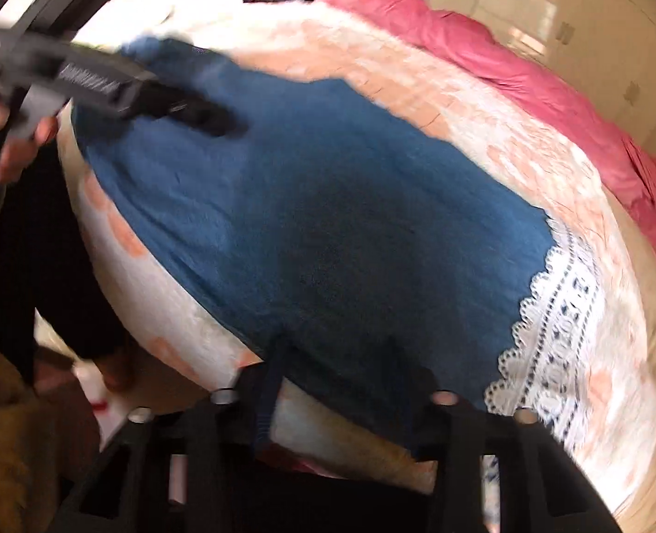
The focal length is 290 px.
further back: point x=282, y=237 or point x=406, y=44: point x=406, y=44
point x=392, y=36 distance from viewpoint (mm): 569
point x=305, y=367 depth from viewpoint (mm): 115
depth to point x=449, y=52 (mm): 595
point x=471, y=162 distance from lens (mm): 193
